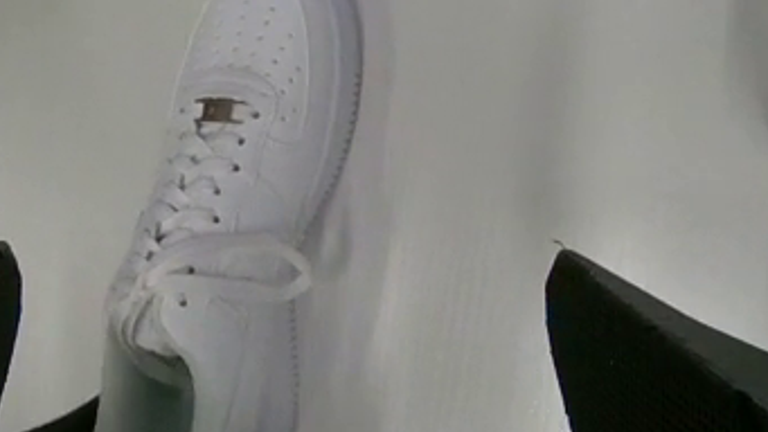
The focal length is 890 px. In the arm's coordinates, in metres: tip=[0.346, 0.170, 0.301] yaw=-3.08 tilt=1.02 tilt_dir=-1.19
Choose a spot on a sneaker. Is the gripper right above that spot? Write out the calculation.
Sneaker: at (199, 361)
Going straight down, the gripper lands at: (573, 232)
Offset right in the image ≈ -0.142 m
Offset up in the image ≈ -0.055 m
Image right, in the arm's axes = (cos(yaw), sin(yaw)) = (cos(-3.08), sin(-3.08)) = (-0.998, -0.062)
Image up, in the arm's axes = (-sin(yaw), cos(yaw)) = (0.062, -0.998)
Move = offset right × image right + offset up × image up = -0.142 × (-0.998, -0.062) + (-0.055) × (0.062, -0.998) = (0.138, 0.064) m
New position = tip + move = (0.346, 0.170) + (0.138, 0.064) = (0.484, 0.234) m
Distance to move = √(0.138² + 0.064²) = 0.152 m
Lined up (within 0.02 m)? 0.152 ≥ 0.02, so no
